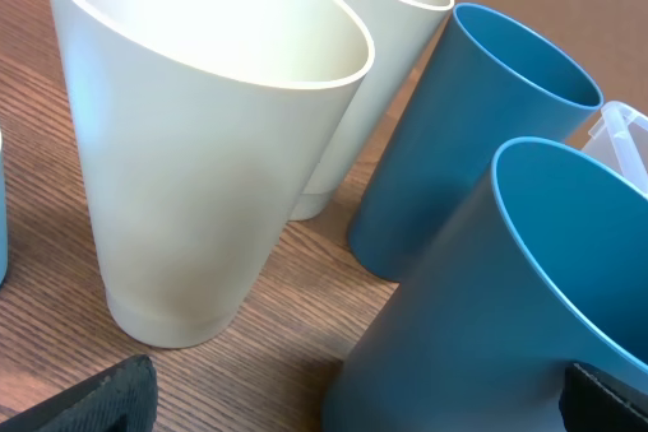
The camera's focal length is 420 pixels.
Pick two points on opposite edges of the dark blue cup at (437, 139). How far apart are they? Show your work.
True size ≈ 15.9 cm
Edges: (356, 214), (545, 41)
Size in pixels = √((545 − 356)² + (214 − 41)²) = 256 px
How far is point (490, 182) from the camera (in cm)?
11.1
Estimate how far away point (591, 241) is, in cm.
16.3
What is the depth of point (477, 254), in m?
0.109
